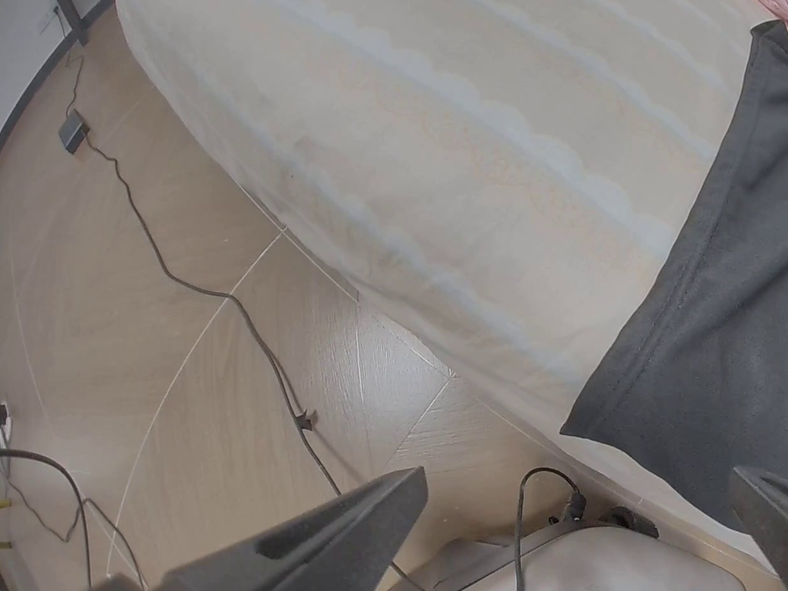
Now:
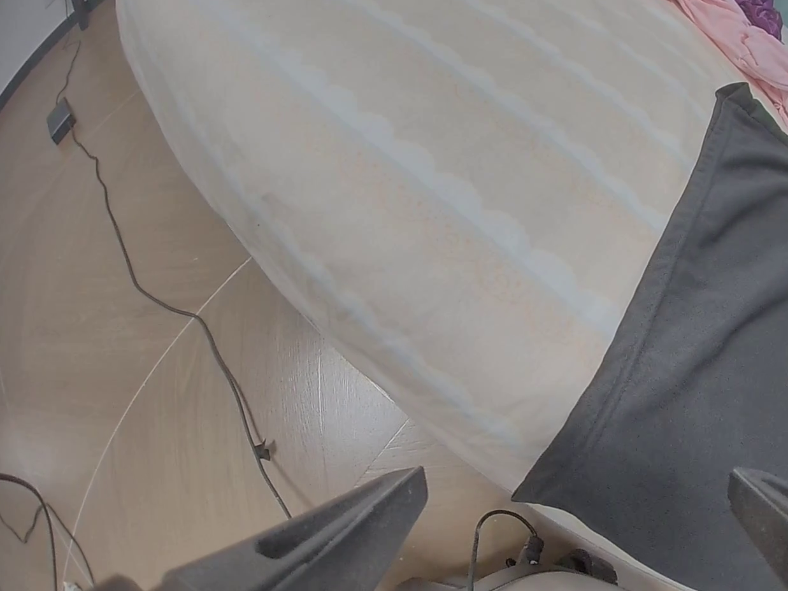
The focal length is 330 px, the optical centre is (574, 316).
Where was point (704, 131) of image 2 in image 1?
[743, 67]
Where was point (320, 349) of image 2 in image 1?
[357, 317]
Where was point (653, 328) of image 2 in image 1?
[713, 255]
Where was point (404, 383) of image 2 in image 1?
[454, 321]
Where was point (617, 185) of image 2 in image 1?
[664, 114]
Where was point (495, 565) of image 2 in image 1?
[539, 522]
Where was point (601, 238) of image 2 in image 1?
[653, 164]
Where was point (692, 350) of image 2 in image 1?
[752, 279]
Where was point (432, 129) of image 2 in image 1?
[471, 61]
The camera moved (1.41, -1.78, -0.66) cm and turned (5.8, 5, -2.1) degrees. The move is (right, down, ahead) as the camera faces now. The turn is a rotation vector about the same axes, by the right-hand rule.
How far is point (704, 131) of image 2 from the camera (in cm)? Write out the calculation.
Match in image 1: (743, 67)
Lens distortion: too large to triangulate
Depth: about 25.1 cm
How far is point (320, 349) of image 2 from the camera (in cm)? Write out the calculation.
Match in image 1: (357, 317)
Lens distortion: too large to triangulate
Depth: about 44.5 cm
